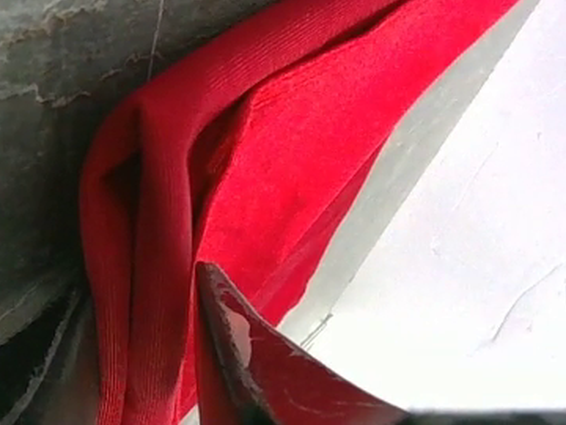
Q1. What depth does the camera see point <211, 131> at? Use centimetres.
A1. Approx. 13.4 cm

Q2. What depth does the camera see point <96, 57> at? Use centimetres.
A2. Approx. 10.1 cm

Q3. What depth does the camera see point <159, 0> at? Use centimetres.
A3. Approx. 10.6 cm

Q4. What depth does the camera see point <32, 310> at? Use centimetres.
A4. Approx. 13.4 cm

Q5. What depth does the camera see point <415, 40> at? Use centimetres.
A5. Approx. 22.0 cm

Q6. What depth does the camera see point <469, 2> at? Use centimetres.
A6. Approx. 24.3 cm

